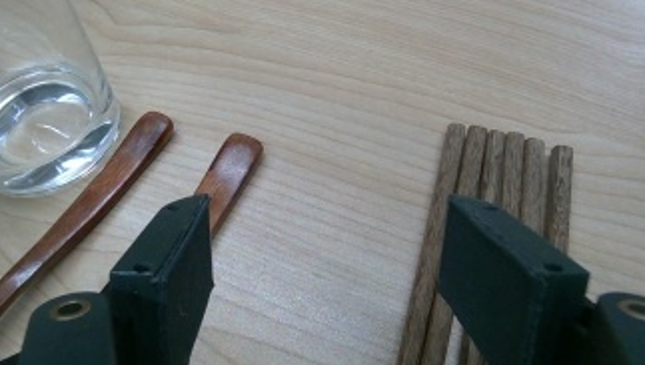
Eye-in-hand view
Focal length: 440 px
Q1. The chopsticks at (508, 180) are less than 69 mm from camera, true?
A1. no

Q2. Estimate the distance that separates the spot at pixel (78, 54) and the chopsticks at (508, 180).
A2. The distance of the spot at pixel (78, 54) from the chopsticks at (508, 180) is about 162 mm.

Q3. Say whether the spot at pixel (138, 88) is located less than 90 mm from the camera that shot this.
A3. no

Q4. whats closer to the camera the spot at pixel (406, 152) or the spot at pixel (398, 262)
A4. From the camera's viewpoint, the closer of the spot at pixel (406, 152) and the spot at pixel (398, 262) is the spot at pixel (398, 262).

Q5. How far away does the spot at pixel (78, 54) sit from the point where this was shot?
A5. By my estimate, the spot at pixel (78, 54) is 151 mm from the camera.

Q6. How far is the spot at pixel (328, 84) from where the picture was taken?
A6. From the lens, the spot at pixel (328, 84) is about 196 mm away.

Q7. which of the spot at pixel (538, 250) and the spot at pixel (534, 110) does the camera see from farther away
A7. In terms of distance to the camera, between the spot at pixel (538, 250) and the spot at pixel (534, 110) the larger belongs to the spot at pixel (534, 110).

